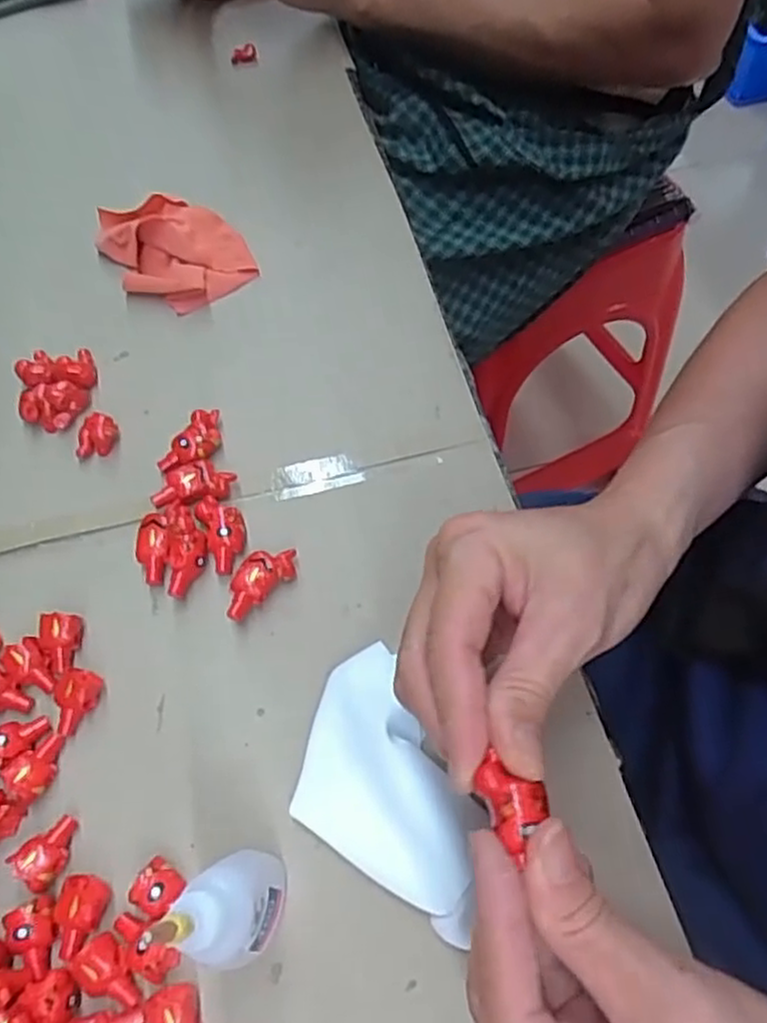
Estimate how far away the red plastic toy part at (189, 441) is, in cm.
34.6
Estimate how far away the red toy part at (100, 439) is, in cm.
35.4
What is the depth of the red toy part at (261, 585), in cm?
31.5
